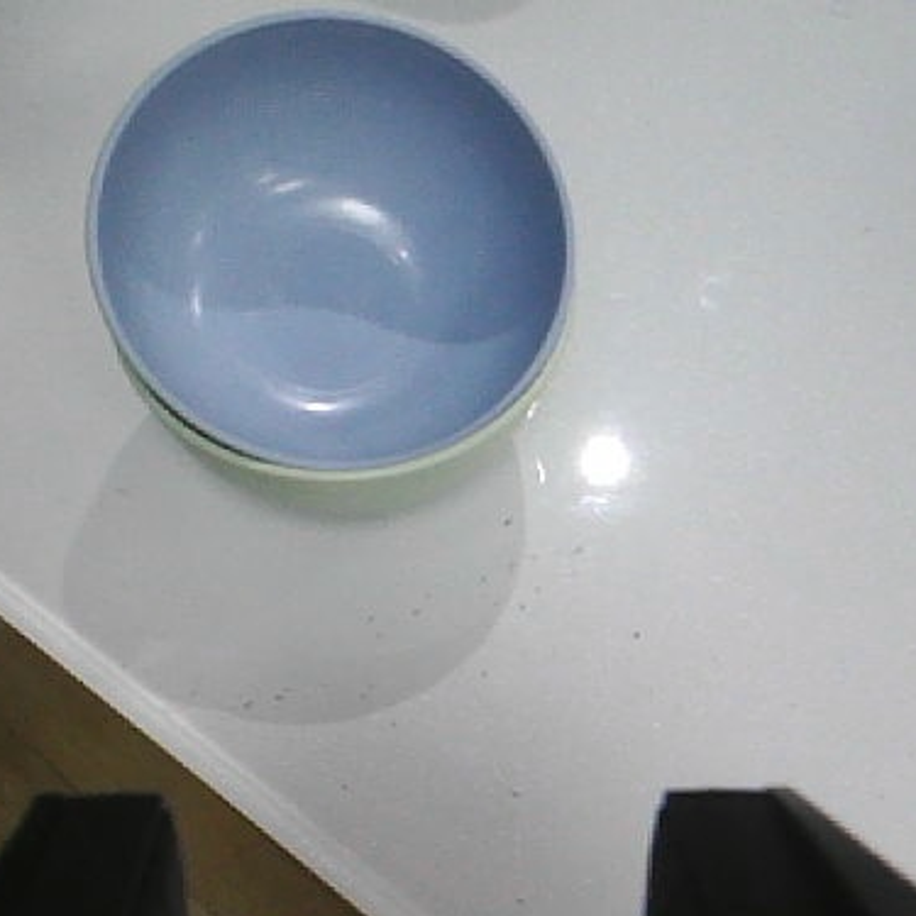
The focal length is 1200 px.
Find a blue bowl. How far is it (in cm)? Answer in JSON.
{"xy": [328, 221], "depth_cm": 39.1}
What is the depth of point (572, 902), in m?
0.32
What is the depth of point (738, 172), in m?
0.44
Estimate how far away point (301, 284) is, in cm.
39.0
